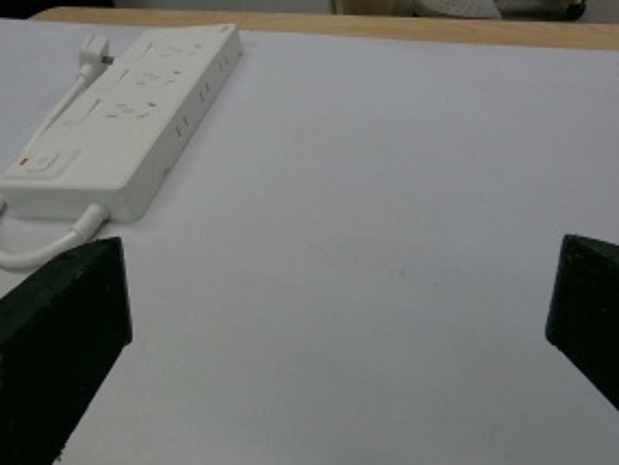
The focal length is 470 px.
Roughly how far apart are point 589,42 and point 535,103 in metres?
0.132

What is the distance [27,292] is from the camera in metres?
0.073

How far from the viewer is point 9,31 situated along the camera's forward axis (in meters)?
0.546

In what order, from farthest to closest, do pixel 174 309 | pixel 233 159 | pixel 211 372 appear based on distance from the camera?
pixel 233 159
pixel 174 309
pixel 211 372

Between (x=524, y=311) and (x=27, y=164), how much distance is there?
27.4 centimetres

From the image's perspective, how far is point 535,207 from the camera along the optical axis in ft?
0.758

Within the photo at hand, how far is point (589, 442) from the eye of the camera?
0.154 m

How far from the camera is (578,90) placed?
0.301 m

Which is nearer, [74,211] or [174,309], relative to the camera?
[174,309]

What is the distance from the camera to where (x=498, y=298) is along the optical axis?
19.7 cm

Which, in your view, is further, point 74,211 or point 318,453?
point 74,211

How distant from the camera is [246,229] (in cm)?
24.6

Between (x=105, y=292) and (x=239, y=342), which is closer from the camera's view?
(x=105, y=292)

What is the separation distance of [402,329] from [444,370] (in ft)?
0.074

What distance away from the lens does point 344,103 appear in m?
0.325

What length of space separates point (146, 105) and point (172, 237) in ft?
0.359

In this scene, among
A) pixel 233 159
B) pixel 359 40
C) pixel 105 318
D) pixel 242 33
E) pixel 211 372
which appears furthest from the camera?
pixel 242 33

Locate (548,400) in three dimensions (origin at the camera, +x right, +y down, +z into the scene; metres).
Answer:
(0.082, 0.058, 0.165)

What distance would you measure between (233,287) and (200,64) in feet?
0.650

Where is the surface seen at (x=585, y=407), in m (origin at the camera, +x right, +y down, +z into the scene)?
(0.093, 0.059, 0.162)

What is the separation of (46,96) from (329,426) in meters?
0.379

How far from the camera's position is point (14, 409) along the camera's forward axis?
0.199 ft

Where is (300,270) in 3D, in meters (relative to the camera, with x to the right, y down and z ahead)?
(-0.004, 0.018, 0.221)
